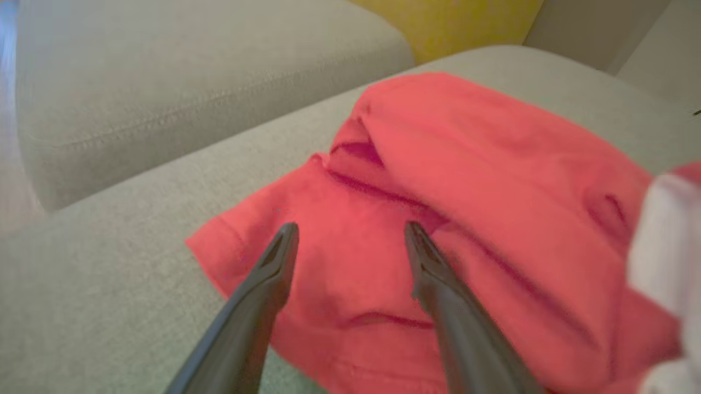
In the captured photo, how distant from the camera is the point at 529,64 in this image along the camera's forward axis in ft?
1.09

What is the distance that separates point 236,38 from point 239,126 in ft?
0.40

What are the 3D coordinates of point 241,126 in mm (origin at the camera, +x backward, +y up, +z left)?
(-319, 99, 131)

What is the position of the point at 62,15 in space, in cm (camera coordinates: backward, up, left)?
(-36.0, 28.7, 42.5)

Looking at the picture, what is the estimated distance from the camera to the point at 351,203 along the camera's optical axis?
0.468ft

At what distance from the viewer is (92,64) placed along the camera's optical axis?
279 mm

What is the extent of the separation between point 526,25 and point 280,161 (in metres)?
0.68

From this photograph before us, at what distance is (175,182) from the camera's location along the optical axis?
0.16 metres

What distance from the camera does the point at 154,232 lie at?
13.5 centimetres

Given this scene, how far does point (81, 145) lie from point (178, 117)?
90 mm

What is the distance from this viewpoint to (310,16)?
0.41 m

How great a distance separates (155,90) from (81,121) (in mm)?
73

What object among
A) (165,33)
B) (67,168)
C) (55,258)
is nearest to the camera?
(55,258)

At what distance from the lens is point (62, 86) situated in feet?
0.85

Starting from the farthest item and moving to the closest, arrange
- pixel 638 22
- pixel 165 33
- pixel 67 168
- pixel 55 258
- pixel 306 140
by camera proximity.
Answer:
pixel 638 22
pixel 165 33
pixel 67 168
pixel 306 140
pixel 55 258

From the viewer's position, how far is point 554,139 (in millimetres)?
138

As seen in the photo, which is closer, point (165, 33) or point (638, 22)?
point (165, 33)

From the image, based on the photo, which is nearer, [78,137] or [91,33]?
[78,137]

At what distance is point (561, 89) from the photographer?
0.28 m

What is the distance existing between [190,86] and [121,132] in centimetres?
8.5

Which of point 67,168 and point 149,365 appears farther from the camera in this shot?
point 67,168

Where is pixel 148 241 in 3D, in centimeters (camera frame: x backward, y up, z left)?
(-13.1, -1.6, 10.1)

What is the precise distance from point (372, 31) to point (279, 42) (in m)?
0.17
